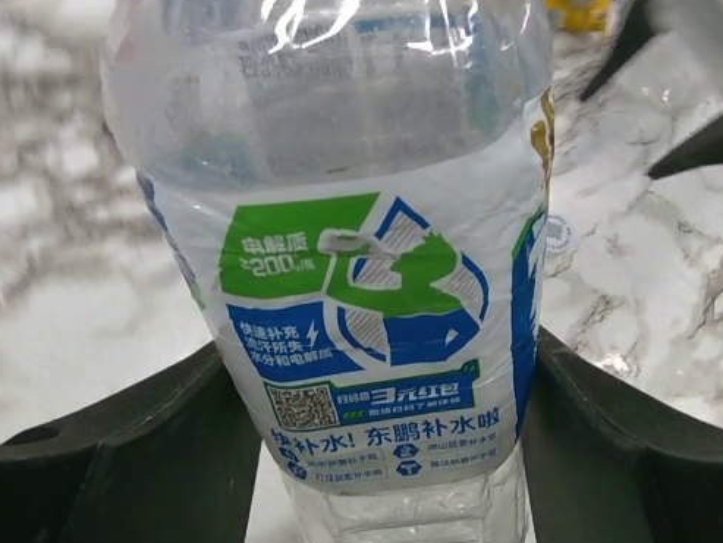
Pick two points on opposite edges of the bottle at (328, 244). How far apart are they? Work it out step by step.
Real span: about 5.4 cm
Edges: (170, 244), (543, 244)
Span in pixels = 543 - 170 = 373 px
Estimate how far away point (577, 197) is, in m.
0.402
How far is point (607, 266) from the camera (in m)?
0.393
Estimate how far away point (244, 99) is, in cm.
7.0
